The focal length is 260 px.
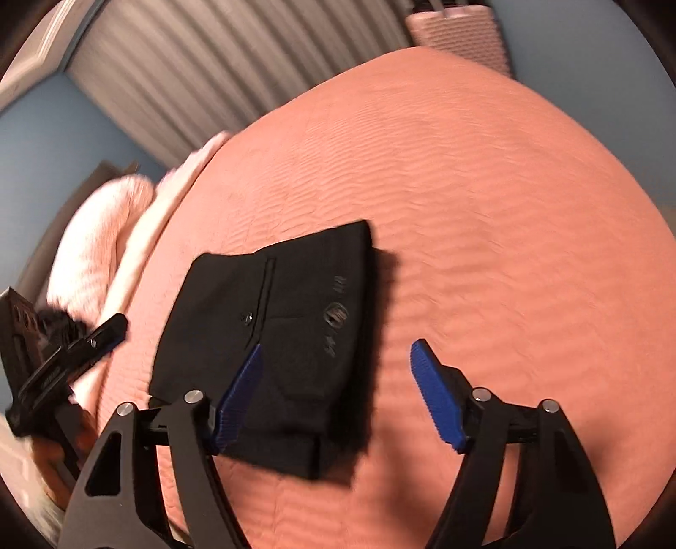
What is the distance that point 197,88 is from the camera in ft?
3.929

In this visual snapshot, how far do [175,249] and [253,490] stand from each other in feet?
1.882

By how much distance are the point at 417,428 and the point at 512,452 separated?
66 millimetres

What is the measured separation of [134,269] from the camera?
65.5 cm

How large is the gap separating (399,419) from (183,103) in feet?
6.681

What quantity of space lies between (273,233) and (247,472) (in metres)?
0.288

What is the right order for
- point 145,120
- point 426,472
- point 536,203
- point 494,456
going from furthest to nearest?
point 145,120
point 536,203
point 426,472
point 494,456

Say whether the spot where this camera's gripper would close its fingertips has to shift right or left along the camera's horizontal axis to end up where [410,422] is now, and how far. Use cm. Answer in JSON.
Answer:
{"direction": "right", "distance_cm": 4.5}

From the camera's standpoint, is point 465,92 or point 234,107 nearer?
point 465,92

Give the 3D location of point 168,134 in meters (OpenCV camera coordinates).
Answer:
(-1.309, -1.089, 1.478)

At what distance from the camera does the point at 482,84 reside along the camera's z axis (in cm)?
34.9

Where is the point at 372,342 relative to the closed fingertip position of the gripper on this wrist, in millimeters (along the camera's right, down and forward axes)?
(24, 13, 63)

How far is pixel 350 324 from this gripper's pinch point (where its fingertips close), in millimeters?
55

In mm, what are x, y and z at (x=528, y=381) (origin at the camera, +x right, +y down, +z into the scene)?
(118, 65, 123)

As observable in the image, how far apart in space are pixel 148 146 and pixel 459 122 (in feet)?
7.632

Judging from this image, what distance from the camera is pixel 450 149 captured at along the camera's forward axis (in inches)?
10.90

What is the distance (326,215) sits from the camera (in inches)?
12.23

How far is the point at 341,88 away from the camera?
71.0cm

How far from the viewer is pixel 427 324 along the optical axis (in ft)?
0.587

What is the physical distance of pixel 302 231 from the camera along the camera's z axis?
316 mm

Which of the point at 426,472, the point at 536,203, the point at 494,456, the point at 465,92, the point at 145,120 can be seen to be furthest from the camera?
the point at 145,120

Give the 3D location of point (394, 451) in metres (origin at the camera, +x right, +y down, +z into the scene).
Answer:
(0.036, 0.113, 0.139)

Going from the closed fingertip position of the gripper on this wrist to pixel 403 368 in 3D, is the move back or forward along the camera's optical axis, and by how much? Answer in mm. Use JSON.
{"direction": "forward", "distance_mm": 41}

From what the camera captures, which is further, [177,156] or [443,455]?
[177,156]

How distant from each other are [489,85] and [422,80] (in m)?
0.179

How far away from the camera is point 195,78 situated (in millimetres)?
1133

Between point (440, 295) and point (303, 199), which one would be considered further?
point (303, 199)
